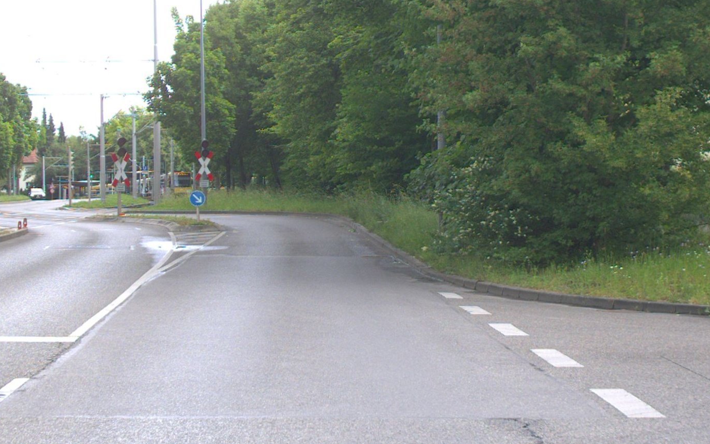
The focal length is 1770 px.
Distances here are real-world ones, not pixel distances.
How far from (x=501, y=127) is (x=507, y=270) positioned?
5.79m

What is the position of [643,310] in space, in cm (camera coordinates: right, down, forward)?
(348, 107, 2147)

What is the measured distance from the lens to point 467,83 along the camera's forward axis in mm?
26465

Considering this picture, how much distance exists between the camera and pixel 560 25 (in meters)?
27.1

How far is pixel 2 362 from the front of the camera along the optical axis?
14.6 meters

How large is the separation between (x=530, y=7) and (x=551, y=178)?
3.25m

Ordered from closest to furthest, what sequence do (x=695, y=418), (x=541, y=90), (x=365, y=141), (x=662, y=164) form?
(x=695, y=418)
(x=662, y=164)
(x=541, y=90)
(x=365, y=141)

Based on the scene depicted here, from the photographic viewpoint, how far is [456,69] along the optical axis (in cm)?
3050

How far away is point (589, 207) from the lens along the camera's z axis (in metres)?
25.6

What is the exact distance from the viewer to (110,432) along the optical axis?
10529 mm

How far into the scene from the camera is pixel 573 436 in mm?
10484

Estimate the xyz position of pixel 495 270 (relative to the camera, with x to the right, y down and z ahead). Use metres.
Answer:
(2.06, 0.71, 26.02)

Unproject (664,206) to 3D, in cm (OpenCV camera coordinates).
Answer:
(431, -22, 2468)

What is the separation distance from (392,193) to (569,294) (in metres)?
25.1

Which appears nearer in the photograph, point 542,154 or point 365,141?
point 542,154

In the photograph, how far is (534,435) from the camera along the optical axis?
10.6 m

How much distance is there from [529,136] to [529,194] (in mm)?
1253

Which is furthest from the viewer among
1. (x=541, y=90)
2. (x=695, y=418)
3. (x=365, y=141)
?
(x=365, y=141)

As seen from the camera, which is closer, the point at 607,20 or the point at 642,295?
the point at 642,295

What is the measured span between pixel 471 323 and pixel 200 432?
8.52 m

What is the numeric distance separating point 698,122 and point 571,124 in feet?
7.85

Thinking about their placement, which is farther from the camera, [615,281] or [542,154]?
[542,154]

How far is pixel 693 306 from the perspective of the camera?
21.0 metres
